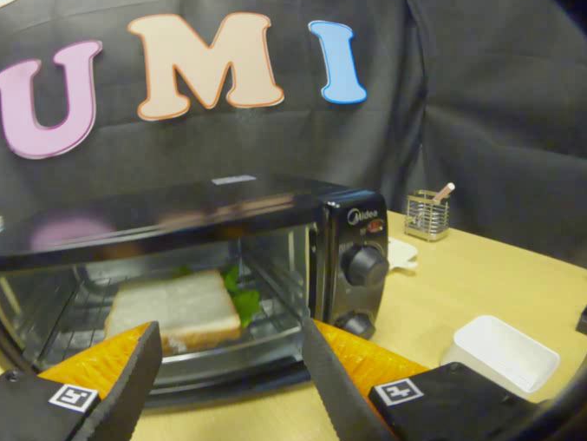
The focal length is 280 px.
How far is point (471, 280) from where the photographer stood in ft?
1.324

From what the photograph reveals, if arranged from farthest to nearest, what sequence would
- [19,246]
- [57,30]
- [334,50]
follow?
[334,50], [57,30], [19,246]

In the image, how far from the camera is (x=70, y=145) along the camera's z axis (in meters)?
0.481

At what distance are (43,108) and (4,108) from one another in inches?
5.24

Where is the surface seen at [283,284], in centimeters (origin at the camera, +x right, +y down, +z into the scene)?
(-0.8, 7.1, 26.9)

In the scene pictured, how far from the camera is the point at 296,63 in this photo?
2.180ft

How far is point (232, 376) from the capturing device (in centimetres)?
21.2

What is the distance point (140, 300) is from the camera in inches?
8.47

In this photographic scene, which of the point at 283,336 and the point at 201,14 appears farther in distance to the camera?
the point at 201,14

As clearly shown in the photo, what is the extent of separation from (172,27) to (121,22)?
138 mm

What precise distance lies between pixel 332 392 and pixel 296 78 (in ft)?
2.548

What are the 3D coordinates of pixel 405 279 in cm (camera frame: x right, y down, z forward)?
(19.1, 11.1, 44.3)

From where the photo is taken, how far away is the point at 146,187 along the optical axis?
1.938 ft

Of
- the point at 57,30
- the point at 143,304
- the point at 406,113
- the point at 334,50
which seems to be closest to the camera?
the point at 143,304

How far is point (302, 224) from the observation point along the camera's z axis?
19.6 centimetres

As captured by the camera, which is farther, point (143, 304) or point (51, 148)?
point (51, 148)

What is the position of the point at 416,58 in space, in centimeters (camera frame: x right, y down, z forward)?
(52.1, -69.1, 85.2)

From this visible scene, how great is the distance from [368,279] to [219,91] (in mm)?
601

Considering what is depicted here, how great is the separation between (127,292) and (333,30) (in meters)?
0.925

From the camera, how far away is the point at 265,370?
222mm

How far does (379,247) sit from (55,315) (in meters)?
0.320

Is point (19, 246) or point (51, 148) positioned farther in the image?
point (51, 148)

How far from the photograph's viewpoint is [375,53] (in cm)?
77.0
